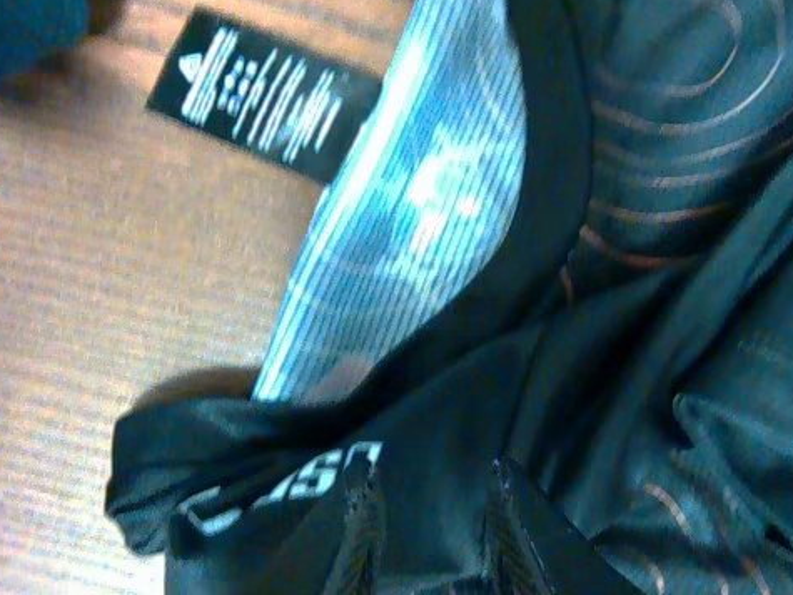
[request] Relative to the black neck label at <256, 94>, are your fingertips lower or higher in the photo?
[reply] The fingertips are lower in the photo.
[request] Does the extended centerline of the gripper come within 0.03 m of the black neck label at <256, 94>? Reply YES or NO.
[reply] NO
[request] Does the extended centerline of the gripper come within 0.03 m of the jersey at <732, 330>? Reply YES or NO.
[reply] NO
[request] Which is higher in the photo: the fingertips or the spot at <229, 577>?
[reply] The fingertips are higher in the photo.
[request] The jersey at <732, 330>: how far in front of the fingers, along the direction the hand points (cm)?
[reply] Roughly 4.0 cm ahead of the tips.
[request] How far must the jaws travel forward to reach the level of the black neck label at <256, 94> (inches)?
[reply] The black neck label at <256, 94> is 2.8 in ahead.
